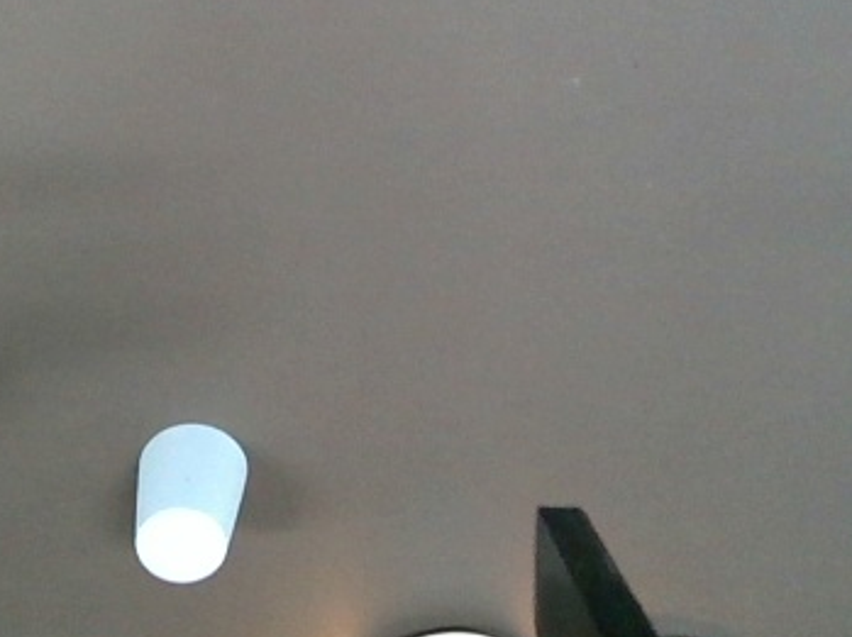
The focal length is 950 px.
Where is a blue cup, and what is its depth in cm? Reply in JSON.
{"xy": [191, 499], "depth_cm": 58.8}
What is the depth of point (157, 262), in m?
0.614
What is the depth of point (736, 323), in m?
0.641
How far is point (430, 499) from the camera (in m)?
0.686
